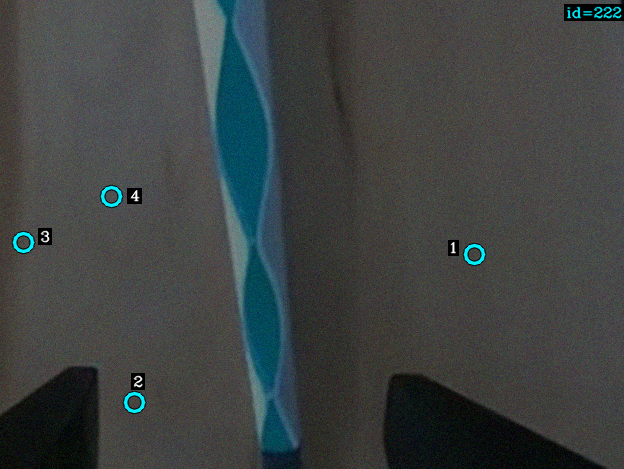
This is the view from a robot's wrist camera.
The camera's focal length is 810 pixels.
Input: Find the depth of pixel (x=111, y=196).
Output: 13.5 centimetres
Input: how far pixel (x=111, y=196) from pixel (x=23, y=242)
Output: 1.7 centimetres
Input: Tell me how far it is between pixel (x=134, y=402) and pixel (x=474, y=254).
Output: 6.3 centimetres
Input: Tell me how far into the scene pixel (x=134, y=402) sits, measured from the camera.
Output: 13.3 centimetres
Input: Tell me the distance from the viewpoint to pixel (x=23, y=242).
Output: 13.2 centimetres
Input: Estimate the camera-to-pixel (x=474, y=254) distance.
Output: 14.5 centimetres
